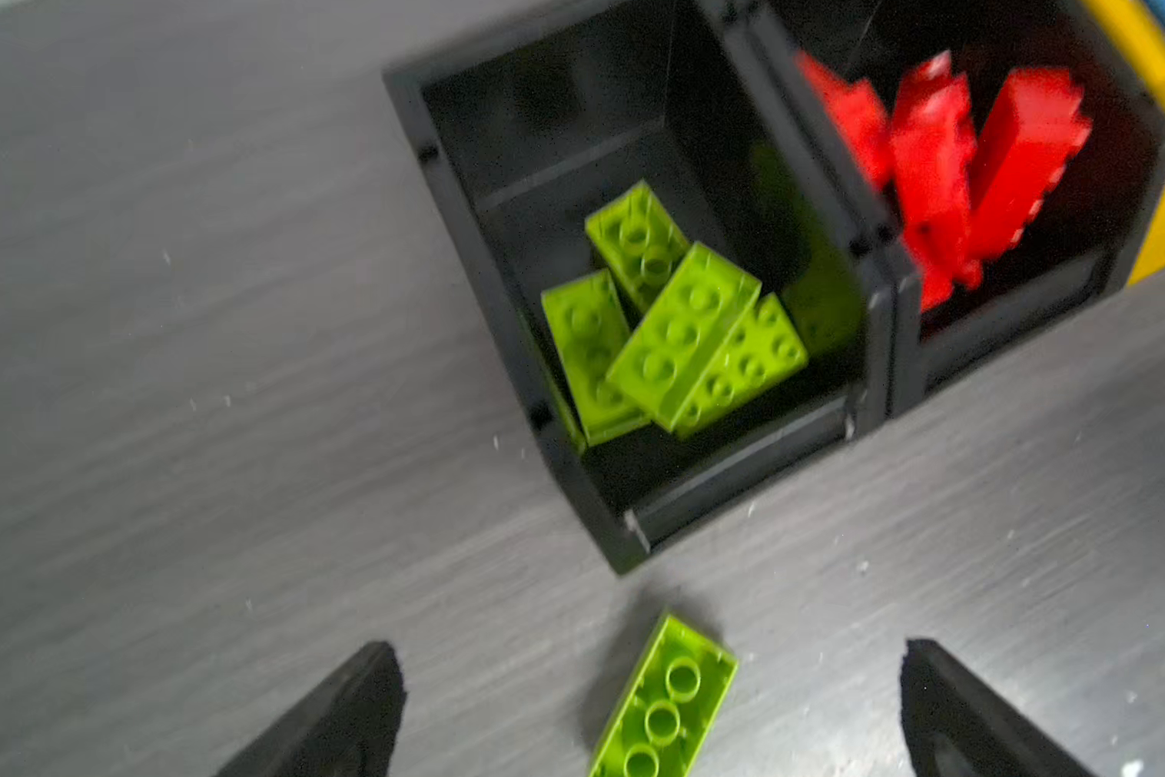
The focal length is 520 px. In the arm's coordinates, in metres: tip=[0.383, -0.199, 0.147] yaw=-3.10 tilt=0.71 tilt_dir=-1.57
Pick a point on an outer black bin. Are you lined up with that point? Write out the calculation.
Outer black bin: at (623, 87)
Where the gripper would land if lowered straight down: (631, 587)
Offset right in the image ≈ -0.004 m
Offset up in the image ≈ 0.195 m
Image right, in the arm's axes = (cos(yaw), sin(yaw)) = (cos(-3.10), sin(-3.10)) = (-0.999, -0.042)
Image up, in the arm's axes = (-sin(yaw), cos(yaw)) = (0.042, -0.999)
Move = offset right × image right + offset up × image up = -0.004 × (-0.999, -0.042) + 0.195 × (0.042, -0.999) = (0.012, -0.195) m
Target = tip + move = (0.383, -0.199) + (0.012, -0.195) = (0.395, -0.394) m
Distance to move = √(0.012² + (-0.195)²) = 0.195 m
Lined up (within 0.02 m)? 0.195 ≥ 0.02, so no
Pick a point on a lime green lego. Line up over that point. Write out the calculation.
Lime green lego: at (664, 715)
Where the gripper would land if lowered straight down: (631, 587)
Offset right in the image ≈ 0.011 m
Offset up in the image ≈ -0.041 m
Image right, in the arm's axes = (cos(yaw), sin(yaw)) = (cos(-3.10), sin(-3.10)) = (-0.999, -0.042)
Image up, in the arm's axes = (-sin(yaw), cos(yaw)) = (0.042, -0.999)
Move = offset right × image right + offset up × image up = 0.011 × (-0.999, -0.042) + (-0.041) × (0.042, -0.999) = (-0.013, 0.040) m
Target = tip + move = (0.383, -0.199) + (-0.013, 0.040) = (0.370, -0.159) m
Distance to move = √((-0.013)² + 0.040²) = 0.042 m
Lined up before the move (within 0.02 m)? 0.042 ≥ 0.02, so no
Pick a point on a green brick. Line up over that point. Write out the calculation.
Green brick: at (675, 347)
Where the gripper would land if lowered straight down: (631, 587)
Offset right in the image ≈ 0.016 m
Offset up in the image ≈ 0.085 m
Image right, in the arm's axes = (cos(yaw), sin(yaw)) = (cos(-3.10), sin(-3.10)) = (-0.999, -0.042)
Image up, in the arm's axes = (-sin(yaw), cos(yaw)) = (0.042, -0.999)
Move = offset right × image right + offset up × image up = 0.016 × (-0.999, -0.042) + 0.085 × (0.042, -0.999) = (-0.012, -0.086) m
Target = tip + move = (0.383, -0.199) + (-0.012, -0.086) = (0.371, -0.285) m
Distance to move = √((-0.012)² + (-0.086)²) = 0.087 m
Lined up before the move (within 0.02 m)? 0.087 ≥ 0.02, so no
